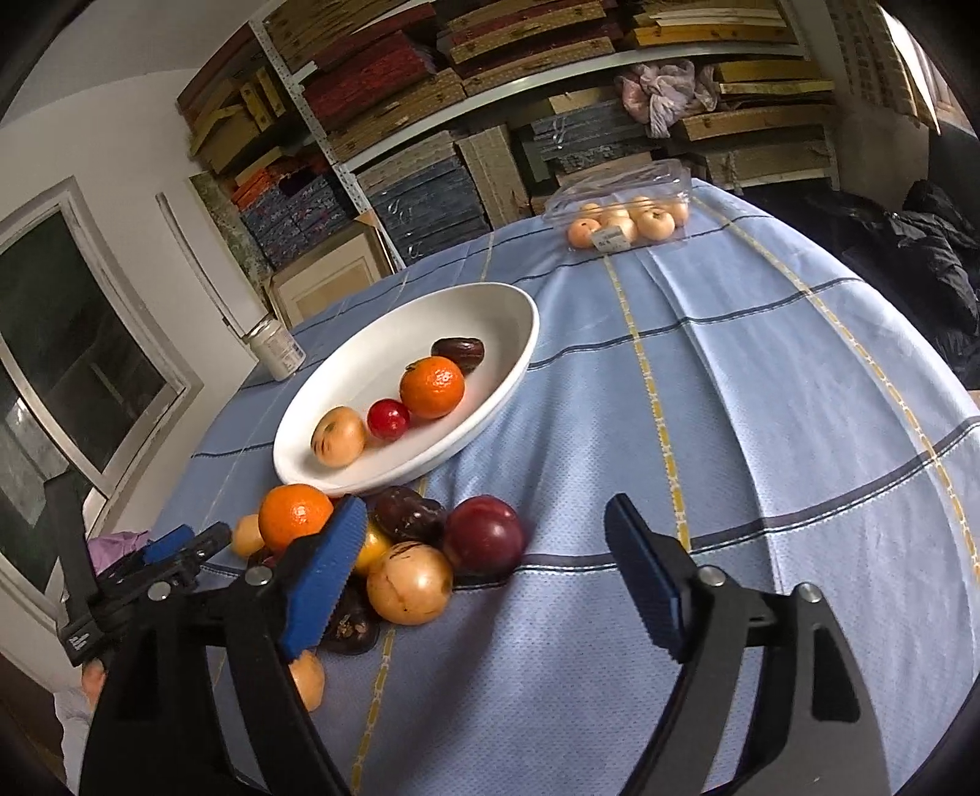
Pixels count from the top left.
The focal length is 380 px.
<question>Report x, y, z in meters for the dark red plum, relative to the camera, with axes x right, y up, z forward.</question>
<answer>0.000, -0.059, 0.161</answer>
